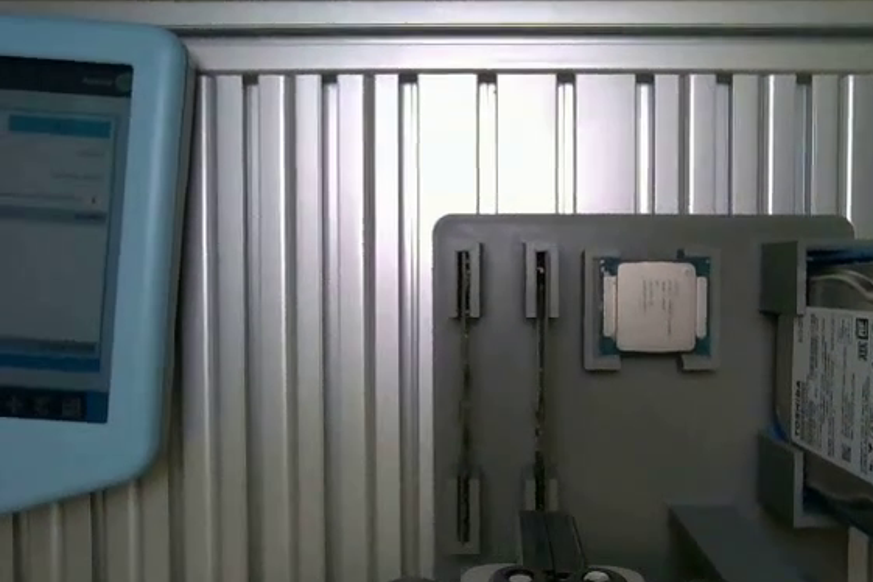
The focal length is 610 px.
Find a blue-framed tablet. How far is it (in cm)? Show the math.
Pixel: (95, 94)
Edges: (96, 22), (96, 487)
Size in pixels = 487 - 22 = 465 px
Real size: about 21.0 cm
Depth = focal length * real size / size in pixels = 610 * 21.0 / 465 = 27.5 cm
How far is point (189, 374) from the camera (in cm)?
31.0
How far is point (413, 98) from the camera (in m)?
0.310
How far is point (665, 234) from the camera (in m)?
0.300
